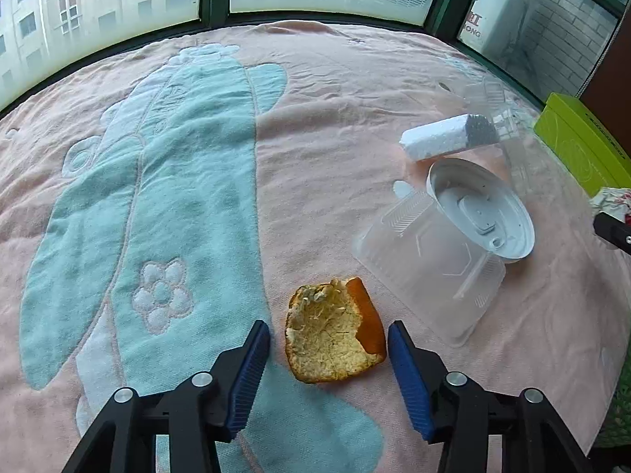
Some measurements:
The orange peel width? Answer in cm. Round it. Number only.
=> 4
Straight-line distance, the white round lid at (480, 210) to the white foam roll at (445, 136)? Answer in cm. Round it. Number only.
=> 6
